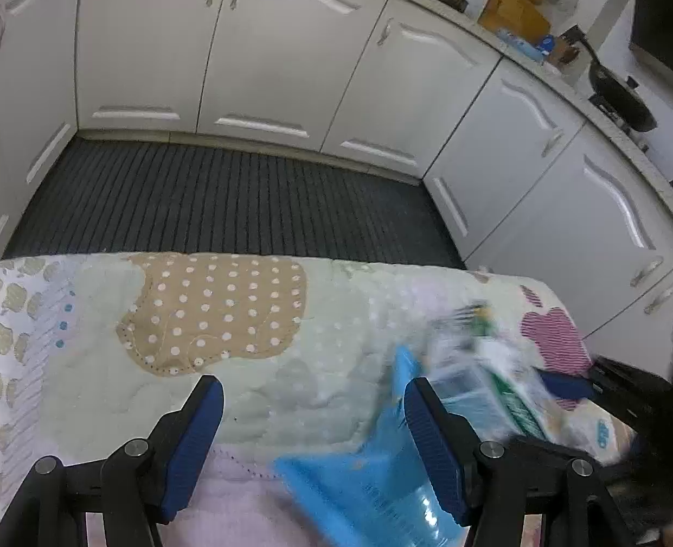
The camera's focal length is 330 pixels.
**Question:** The spot at pixel 282,18 vs the spot at pixel 377,212: is the first one nearer the camera?
(A) No
(B) Yes
**Answer:** B

**Question:** How far off is the spot at pixel 314,240 from whoever took this picture?
(A) 2030 mm
(B) 987 mm
**Answer:** B

**Question:** Could you estimate how far the spot at pixel 235,143 is from the camera?
(A) 443 mm
(B) 1104 mm
(C) 699 mm
(D) 280 mm
**Answer:** B

**Question:** The spot at pixel 112,120 vs the spot at pixel 85,80: is the first one nearer the camera?
(A) No
(B) Yes
**Answer:** A

**Question:** The spot at pixel 112,120 to the spot at pixel 314,240, how far?
(A) 1653 mm
(B) 828 mm
**Answer:** B

